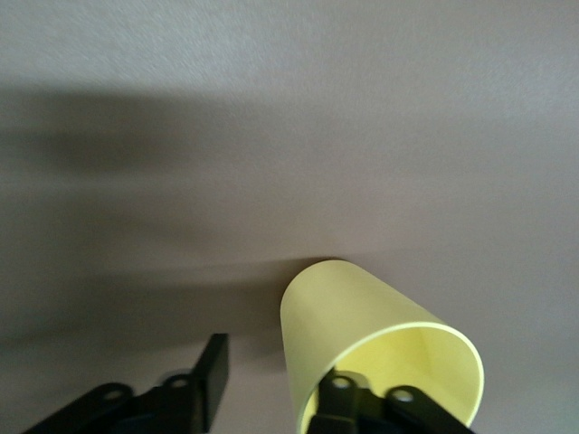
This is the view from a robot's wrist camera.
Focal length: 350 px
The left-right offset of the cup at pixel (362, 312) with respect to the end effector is 0.037 metres to the right.
